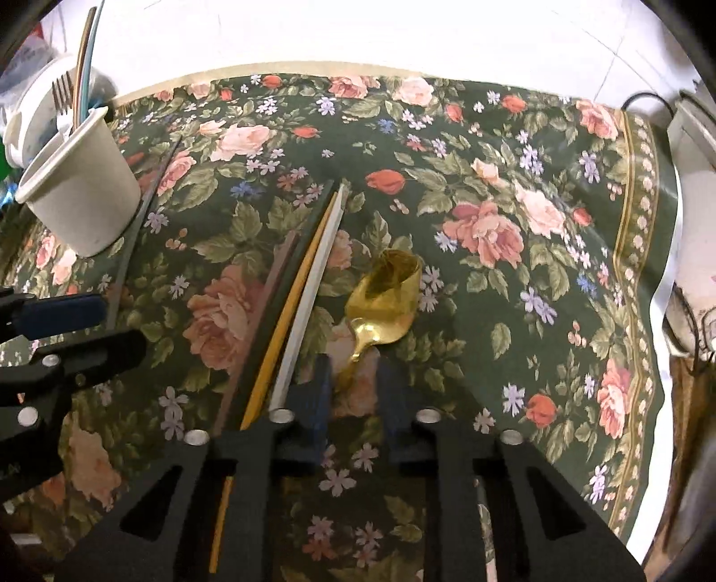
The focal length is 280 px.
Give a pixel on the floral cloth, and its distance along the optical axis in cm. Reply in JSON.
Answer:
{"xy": [514, 201], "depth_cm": 18.2}

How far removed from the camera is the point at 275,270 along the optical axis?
0.472 ft

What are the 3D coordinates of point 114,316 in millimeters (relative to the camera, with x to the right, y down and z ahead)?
(-152, 13, 130)

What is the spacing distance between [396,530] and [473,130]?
1.015ft

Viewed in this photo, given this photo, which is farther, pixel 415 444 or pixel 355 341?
pixel 355 341

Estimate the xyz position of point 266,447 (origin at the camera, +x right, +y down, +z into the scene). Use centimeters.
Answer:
(-2.2, 4.0, 6.3)

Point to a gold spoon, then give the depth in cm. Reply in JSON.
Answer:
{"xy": [384, 300], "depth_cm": 12.7}

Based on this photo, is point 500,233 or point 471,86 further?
point 471,86

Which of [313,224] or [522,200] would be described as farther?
[522,200]

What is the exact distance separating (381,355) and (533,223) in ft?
0.52

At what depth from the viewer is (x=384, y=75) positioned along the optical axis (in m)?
0.22

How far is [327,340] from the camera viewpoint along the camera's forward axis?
132 mm

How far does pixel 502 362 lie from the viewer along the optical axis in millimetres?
120

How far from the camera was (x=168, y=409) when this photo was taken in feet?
0.37

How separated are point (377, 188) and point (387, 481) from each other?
170 mm

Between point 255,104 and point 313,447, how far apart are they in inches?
11.81

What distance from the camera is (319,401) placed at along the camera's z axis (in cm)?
8.5

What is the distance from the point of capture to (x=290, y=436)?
7.0cm

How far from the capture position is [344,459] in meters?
0.11
